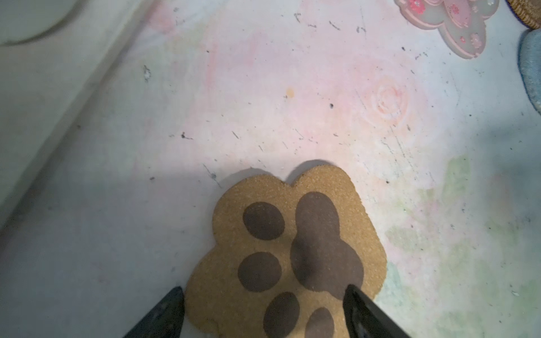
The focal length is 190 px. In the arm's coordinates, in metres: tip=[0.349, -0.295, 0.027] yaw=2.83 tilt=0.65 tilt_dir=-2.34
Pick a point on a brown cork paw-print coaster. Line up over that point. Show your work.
Brown cork paw-print coaster: at (292, 251)
Going straight down, the gripper lands at: (260, 282)
Offset right in the image ≈ 0.019 m
Offset up in the image ≈ 0.013 m
Image right, in the arm's axes = (cos(yaw), sin(yaw)) = (cos(2.83), sin(2.83)) = (-0.952, 0.307)
Image up, in the arm's axes = (-sin(yaw), cos(yaw)) = (-0.307, -0.952)
Move = offset right × image right + offset up × image up = 0.019 × (-0.952, 0.307) + 0.013 × (-0.307, -0.952) = (-0.022, -0.007) m
Goal = tip + move = (0.349, -0.295) + (-0.022, -0.007) = (0.327, -0.302) m
Distance to move = √((-0.022)² + (-0.007)²) = 0.023 m
Lined up before moving (within 0.02 m)? 0.023 ≥ 0.02, so no
